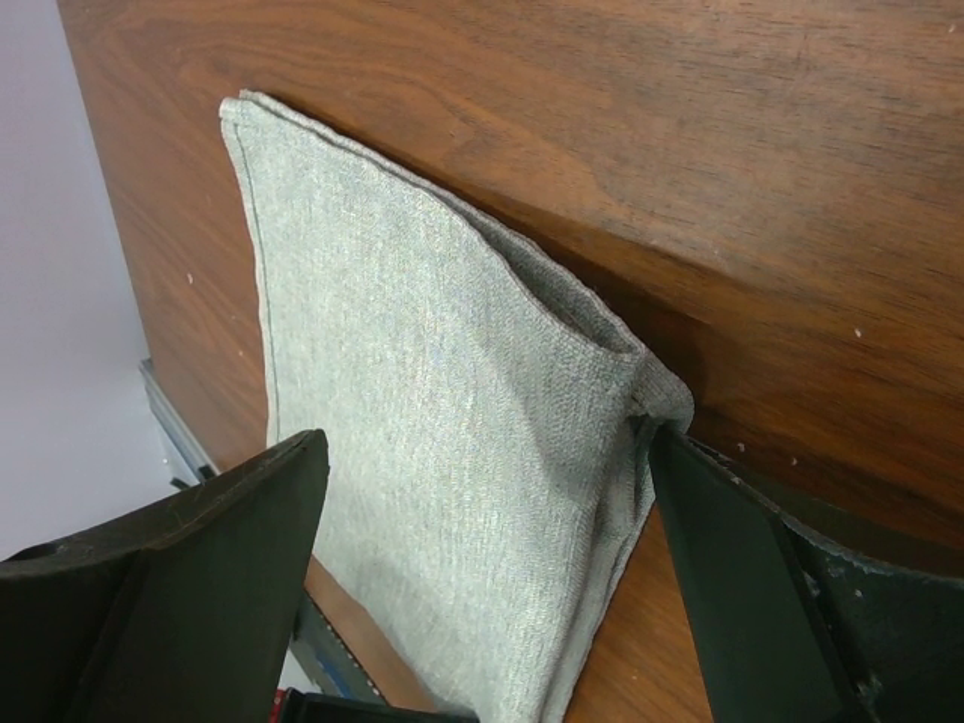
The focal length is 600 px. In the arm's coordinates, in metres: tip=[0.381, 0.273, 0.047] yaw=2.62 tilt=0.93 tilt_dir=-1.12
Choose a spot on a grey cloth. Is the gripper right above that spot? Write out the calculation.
Grey cloth: at (476, 390)
Going straight down, the gripper lands at: (546, 415)
Offset right in the picture ~ -0.039 m
Offset up in the picture ~ -0.009 m (measured parallel to the ground, though from here the point appears above the landing spot)
Picture right, in the arm's axes = (cos(yaw), sin(yaw)) = (cos(2.62), sin(2.62)) = (-0.867, 0.498)
Picture up, in the arm's axes = (-sin(yaw), cos(yaw)) = (-0.498, -0.867)
Move = offset right * picture right + offset up * picture up = -0.039 * (-0.867, 0.498) + (-0.009) * (-0.498, -0.867) = (0.038, -0.012) m
New position = tip + move = (0.381, 0.273) + (0.038, -0.012) = (0.419, 0.261) m
Distance to move = sqrt(0.038**2 + (-0.012)**2) = 0.040 m
Lined up (within 0.02 m)? 0.040 >= 0.02, so no
